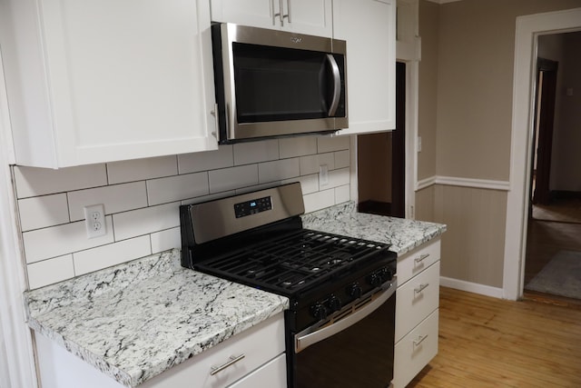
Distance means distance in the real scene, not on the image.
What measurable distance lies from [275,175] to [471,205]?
2.05 metres

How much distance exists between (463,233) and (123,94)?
3093 millimetres

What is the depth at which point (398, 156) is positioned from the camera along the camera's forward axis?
11.6 feet

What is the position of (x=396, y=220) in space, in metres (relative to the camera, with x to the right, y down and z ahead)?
(0.58, 0.15, 2.60)

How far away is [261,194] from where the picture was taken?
2141mm

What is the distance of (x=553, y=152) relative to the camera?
679 cm

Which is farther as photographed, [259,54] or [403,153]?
[403,153]

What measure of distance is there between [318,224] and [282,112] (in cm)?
91

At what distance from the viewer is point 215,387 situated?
138cm

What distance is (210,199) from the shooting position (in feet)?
6.57

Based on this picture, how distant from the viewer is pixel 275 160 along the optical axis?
7.54ft

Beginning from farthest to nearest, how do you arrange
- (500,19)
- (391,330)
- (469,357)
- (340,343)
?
1. (500,19)
2. (469,357)
3. (391,330)
4. (340,343)

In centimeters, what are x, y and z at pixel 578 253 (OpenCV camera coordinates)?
(285, 58, 465)

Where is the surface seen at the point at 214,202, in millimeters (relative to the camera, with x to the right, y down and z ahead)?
(-310, 33, 1925)

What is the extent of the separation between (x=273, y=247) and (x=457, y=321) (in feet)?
6.12

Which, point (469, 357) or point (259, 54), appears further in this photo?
point (469, 357)

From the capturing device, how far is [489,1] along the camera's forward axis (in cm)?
339

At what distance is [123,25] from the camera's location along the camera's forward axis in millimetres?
1344

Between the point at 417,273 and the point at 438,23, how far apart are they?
2.21 metres

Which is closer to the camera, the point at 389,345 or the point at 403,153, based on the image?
the point at 389,345

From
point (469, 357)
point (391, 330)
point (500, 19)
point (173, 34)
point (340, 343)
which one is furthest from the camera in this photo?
point (500, 19)

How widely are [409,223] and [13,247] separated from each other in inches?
72.3

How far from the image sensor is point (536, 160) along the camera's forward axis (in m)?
6.62
